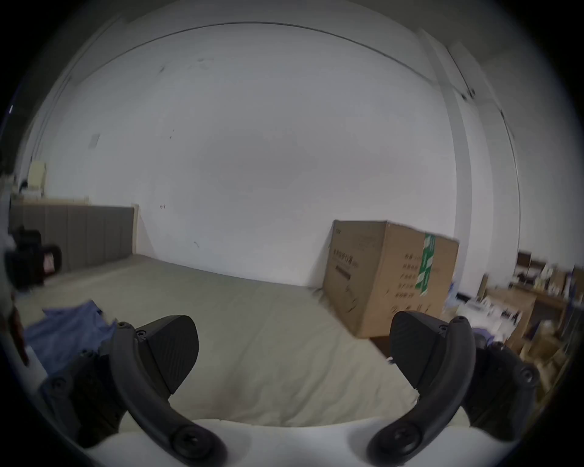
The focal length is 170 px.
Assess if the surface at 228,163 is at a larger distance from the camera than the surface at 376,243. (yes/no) yes
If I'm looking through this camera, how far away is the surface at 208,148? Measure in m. 1.043 meters
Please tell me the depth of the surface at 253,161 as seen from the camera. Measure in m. 1.085 meters
